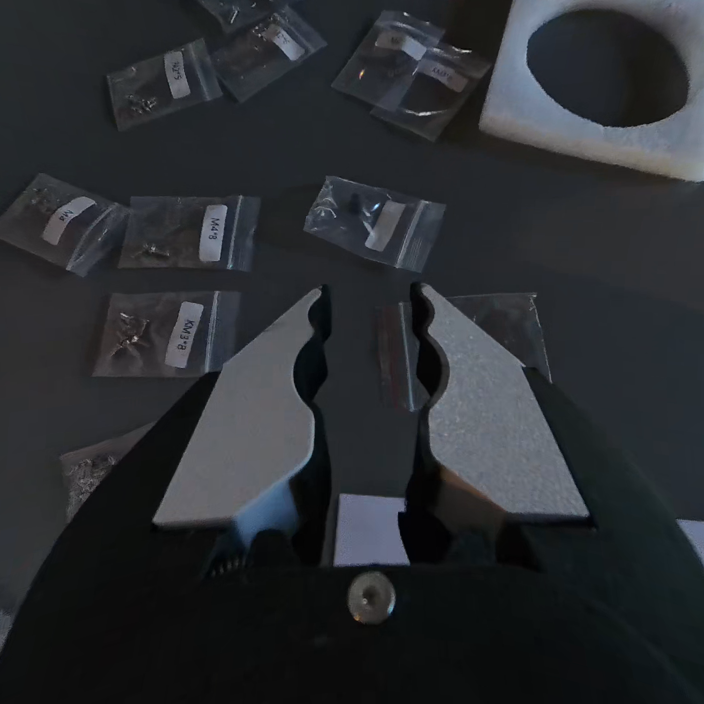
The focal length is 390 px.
How far does the spot at [509, 489] lie from the point of view of this shot?
Approx. 0.067 m.
whats closer to the camera the spot at [57, 208] or the spot at [35, 533]
The spot at [35, 533].
Work out how far the spot at [24, 116] is from the camera's viewpoint.
Approx. 0.221 m.
Quick one: depth of the spot at [535, 547]?
Approx. 0.060 m.
Give me the depth of the spot at [173, 525].
Approx. 0.067 m.
